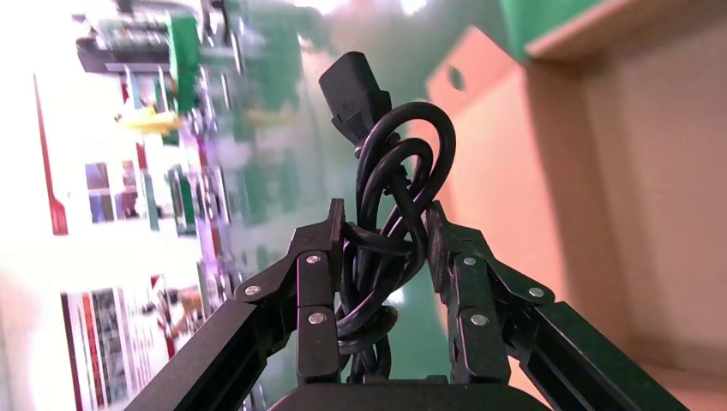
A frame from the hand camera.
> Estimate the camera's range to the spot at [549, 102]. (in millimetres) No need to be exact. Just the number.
289
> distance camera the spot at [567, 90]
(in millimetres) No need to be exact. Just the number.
286
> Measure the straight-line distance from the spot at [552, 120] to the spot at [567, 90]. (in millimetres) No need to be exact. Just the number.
25
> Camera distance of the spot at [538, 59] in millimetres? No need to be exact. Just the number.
281
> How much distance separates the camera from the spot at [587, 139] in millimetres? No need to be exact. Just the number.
285
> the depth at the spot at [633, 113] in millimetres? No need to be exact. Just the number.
261
